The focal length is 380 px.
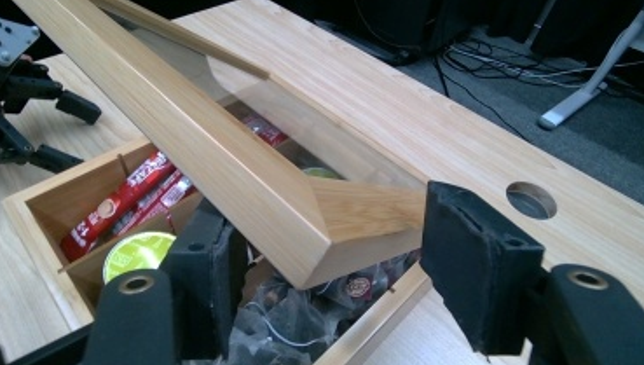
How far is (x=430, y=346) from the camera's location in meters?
0.283

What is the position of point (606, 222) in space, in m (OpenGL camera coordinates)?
(0.278, -0.039, -0.383)

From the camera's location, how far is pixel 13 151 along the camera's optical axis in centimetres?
30.4

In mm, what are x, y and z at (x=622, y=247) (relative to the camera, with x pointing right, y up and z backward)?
(278, -60, -364)

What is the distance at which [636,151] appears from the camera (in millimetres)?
1493

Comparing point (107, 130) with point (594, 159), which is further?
point (594, 159)

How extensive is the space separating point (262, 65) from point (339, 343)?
403 mm

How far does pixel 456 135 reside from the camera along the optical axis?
0.452 metres

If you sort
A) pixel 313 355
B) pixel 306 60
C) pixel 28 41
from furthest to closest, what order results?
1. pixel 306 60
2. pixel 28 41
3. pixel 313 355

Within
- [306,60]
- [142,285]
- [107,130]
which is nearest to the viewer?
[142,285]

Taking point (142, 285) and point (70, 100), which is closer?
point (142, 285)

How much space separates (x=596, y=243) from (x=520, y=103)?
146.2cm

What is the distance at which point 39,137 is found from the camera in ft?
1.260

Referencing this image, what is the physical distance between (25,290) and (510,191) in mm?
453

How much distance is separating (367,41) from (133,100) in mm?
1766

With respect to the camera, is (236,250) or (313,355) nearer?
(236,250)

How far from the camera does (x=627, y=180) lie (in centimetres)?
137.5

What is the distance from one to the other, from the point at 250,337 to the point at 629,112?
200.9 centimetres

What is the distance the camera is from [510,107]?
162.0 centimetres

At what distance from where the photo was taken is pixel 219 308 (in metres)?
0.071

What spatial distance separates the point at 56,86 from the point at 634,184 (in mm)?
1687

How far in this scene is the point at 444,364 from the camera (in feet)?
0.904

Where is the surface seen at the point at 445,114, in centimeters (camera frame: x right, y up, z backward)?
(15.2, 8.4, -47.6)
